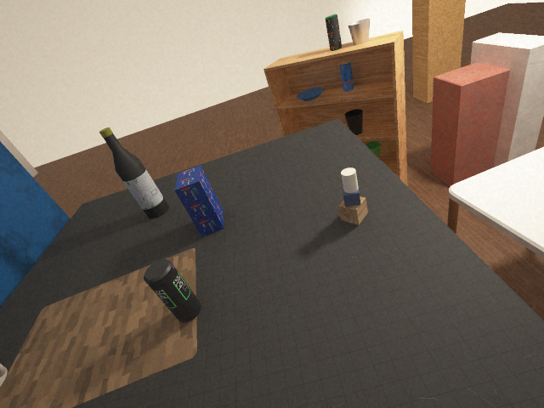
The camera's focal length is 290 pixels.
What is the depth separation between the block @ (354, 212) and the spot at (434, 174), the farther of the two?
a. 41.9 inches b. 80.7 inches c. 21.7 inches d. 155.4 inches
Answer: a. 41.9 inches
Estimate the distance between the camera and the box @ (200, 201).
a. 28.4 inches b. 110.5 inches c. 56.1 inches d. 14.4 inches
Answer: a. 28.4 inches
depth from camera for the bottle @ (136, 178)
a. 53.0 inches b. 33.8 inches
Answer: b. 33.8 inches
Between the can @ (172, 290) and the spot at (5, 274), which is nearer the lens?
a. the spot at (5, 274) b. the can @ (172, 290)
Answer: b. the can @ (172, 290)
is the camera less than 20 inches away from the spot at (189, 201)
a. No b. Yes
Answer: a. No
I want to know how far the spot at (157, 292) is from the camera.
a. 20.1 inches b. 10.0 inches
Answer: a. 20.1 inches
Please tell me the depth of the spot at (223, 190) as seen from the camera.
a. 95.2 inches b. 59.8 inches c. 23.5 inches d. 37.5 inches
Answer: d. 37.5 inches
Which is nearer in depth, the spot at (486, 49) or the spot at (151, 274)?
a. the spot at (486, 49) b. the spot at (151, 274)
Answer: b. the spot at (151, 274)
